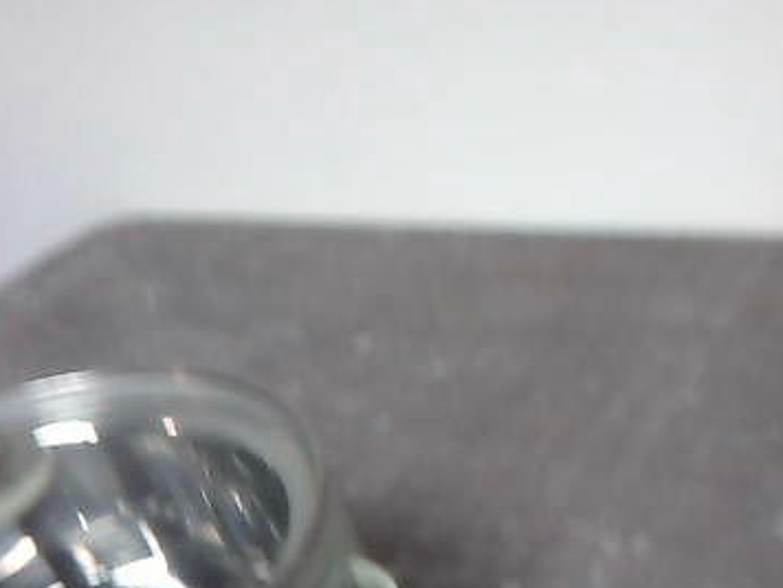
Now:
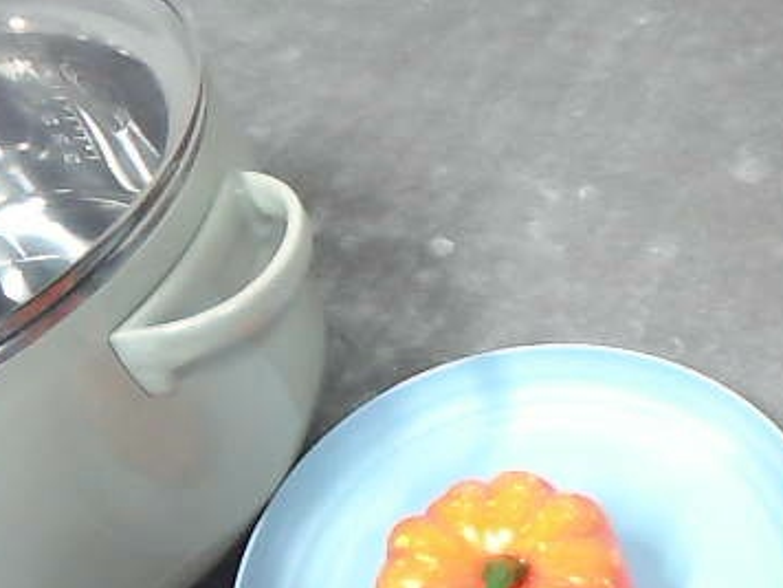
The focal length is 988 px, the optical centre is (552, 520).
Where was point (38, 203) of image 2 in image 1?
[159, 558]
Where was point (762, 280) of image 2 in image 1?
out of view
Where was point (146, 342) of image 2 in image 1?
out of view
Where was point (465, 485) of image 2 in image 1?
out of view
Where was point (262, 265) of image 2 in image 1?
out of view
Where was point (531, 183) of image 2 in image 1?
[592, 536]
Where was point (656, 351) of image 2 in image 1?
out of view
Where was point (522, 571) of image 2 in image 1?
out of view
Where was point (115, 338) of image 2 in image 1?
out of view
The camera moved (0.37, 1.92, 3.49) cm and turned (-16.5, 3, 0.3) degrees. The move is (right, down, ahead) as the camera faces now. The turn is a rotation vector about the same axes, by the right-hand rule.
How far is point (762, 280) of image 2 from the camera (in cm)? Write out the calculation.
In image 1: out of view, so can't triangulate
Depth ≈ 41.8 cm
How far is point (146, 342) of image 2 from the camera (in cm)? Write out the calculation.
In image 1: out of view, so can't triangulate
Depth ≈ 26.8 cm
